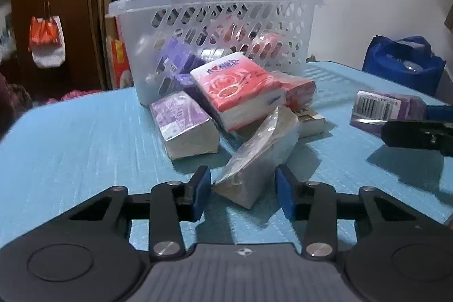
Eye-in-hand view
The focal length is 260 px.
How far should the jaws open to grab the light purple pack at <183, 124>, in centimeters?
It measures about 4.0 centimeters.

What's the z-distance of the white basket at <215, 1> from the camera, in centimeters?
The white basket at <215, 1> sits about 25.7 centimeters away.

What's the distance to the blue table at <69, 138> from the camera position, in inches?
9.2 inches.

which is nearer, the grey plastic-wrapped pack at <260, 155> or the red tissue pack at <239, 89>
The grey plastic-wrapped pack is nearer the lens.

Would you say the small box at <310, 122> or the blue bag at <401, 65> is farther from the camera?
The blue bag is more distant.

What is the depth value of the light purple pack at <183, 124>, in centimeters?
Maybe 19.1 centimeters.

